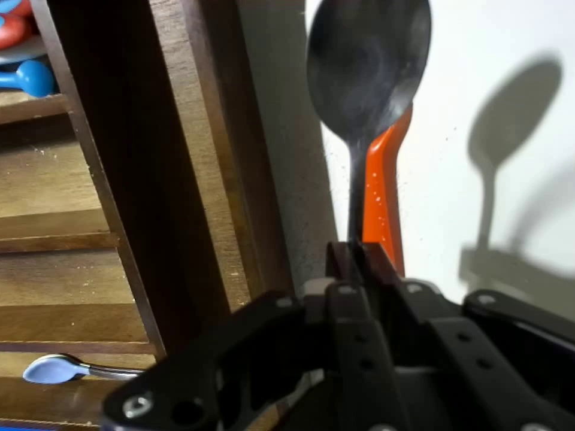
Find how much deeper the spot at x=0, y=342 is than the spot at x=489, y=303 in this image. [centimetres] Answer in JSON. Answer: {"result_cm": 16.5}
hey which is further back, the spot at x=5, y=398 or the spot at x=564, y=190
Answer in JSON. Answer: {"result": "spot at x=5, y=398"}
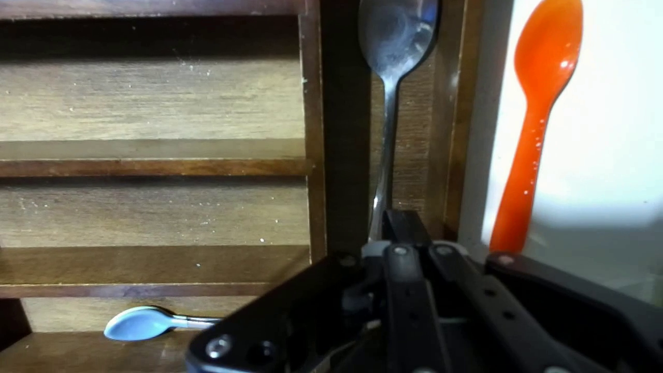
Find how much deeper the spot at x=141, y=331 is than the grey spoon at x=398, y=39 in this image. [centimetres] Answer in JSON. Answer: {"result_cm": 6.5}
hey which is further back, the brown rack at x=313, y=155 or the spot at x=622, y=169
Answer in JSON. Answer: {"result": "spot at x=622, y=169"}
